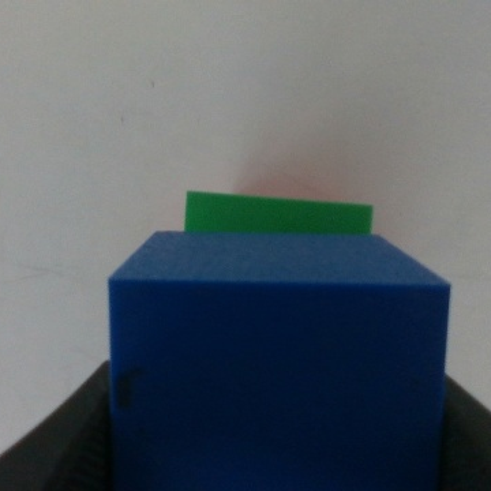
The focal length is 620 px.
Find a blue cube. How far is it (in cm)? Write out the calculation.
Location: (280, 329)
Edge pixels: (111, 361), (443, 361)
Apparent size = 443 - 111 = 332 px
Actual size: about 5.4 cm
Depth = focal length * actual size / apparent size = 620 * 5.4 / 332 = 10.1 cm
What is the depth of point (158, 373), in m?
0.097
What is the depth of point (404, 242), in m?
0.255
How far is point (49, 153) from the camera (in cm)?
26.2
